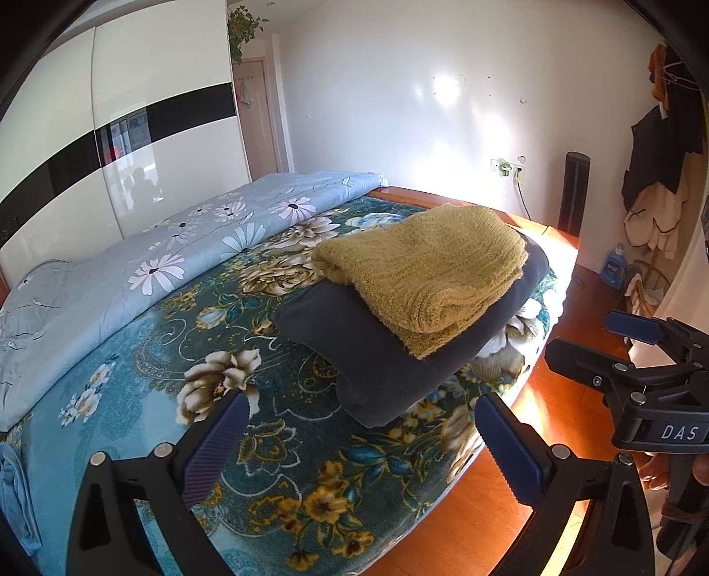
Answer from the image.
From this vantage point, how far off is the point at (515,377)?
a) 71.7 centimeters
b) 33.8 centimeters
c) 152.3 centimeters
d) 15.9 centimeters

b)

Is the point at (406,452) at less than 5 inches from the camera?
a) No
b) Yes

a)

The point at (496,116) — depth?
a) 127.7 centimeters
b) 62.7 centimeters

a)

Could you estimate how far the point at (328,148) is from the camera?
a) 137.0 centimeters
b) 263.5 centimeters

b)

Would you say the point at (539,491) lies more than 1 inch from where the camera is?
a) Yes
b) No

a)

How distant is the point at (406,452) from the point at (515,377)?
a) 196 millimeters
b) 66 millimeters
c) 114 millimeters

a)

